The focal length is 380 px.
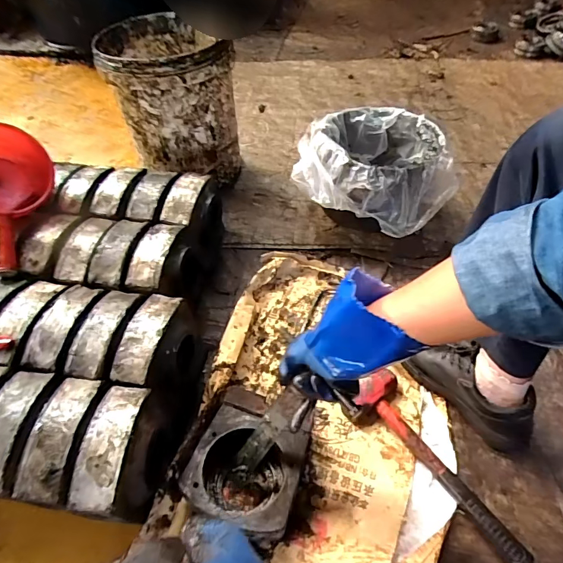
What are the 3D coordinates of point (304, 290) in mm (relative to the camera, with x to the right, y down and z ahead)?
(51, 20, 832)

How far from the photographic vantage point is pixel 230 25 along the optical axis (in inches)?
69.55

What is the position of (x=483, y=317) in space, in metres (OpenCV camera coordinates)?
(0.172, 0.031, 0.327)

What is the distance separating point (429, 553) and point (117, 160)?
1.193 metres

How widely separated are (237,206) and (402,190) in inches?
16.28

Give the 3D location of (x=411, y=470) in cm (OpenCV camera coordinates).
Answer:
(20.7, 30.0, 61.2)

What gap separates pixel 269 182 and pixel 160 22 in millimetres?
470

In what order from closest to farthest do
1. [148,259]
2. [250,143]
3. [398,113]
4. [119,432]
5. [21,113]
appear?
[119,432] → [148,259] → [398,113] → [250,143] → [21,113]

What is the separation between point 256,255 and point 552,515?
2.310 ft

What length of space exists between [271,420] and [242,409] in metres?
0.083

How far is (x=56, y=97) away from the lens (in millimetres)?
1368

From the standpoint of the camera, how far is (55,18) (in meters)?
1.505

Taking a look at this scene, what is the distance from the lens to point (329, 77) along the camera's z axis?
1334 mm

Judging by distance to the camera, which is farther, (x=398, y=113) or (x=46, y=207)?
(x=398, y=113)

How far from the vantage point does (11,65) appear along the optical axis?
1495mm

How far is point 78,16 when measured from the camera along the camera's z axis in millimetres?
1491

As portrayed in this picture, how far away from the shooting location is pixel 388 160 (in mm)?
1031

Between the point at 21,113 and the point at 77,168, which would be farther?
the point at 21,113

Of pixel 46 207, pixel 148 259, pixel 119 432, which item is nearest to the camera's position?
pixel 119 432

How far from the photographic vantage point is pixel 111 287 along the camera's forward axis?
0.679 m

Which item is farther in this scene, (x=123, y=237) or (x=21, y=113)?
(x=21, y=113)

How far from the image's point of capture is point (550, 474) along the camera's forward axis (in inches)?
24.26

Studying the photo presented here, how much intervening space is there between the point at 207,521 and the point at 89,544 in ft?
1.599
